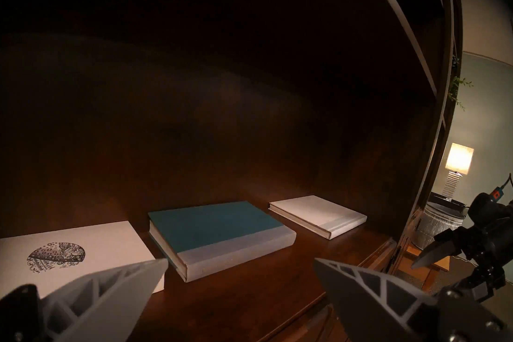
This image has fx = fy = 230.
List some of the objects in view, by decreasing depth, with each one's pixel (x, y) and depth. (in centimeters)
- lit table lamp: [459, 157]; 196.7 cm
- white book: [329, 219]; 57.6 cm
- teal and gray book: [199, 241]; 35.5 cm

